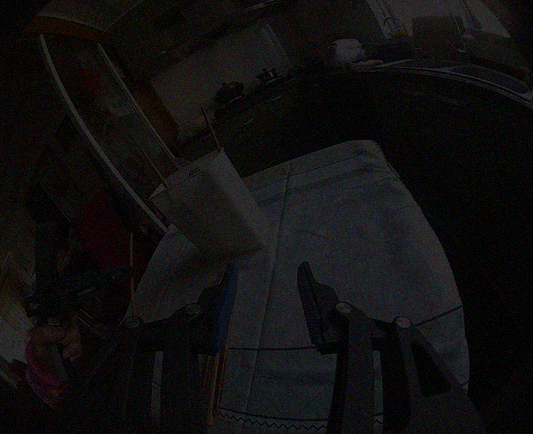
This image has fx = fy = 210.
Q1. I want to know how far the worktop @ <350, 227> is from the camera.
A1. 27.2 cm

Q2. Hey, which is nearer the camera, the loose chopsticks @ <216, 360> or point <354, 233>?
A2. The loose chopsticks @ <216, 360>

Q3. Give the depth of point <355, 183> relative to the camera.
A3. 32.7 cm

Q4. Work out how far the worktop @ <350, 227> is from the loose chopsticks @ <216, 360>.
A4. 25.3 cm

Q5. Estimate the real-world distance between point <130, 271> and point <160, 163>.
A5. 131.4 cm

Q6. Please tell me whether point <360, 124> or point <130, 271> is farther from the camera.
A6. Point <360, 124>

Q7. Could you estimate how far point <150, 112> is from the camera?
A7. 145.7 cm

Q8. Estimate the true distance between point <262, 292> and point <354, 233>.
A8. 14.9 cm

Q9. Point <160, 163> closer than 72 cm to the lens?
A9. No

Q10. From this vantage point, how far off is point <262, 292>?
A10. 26.7 cm

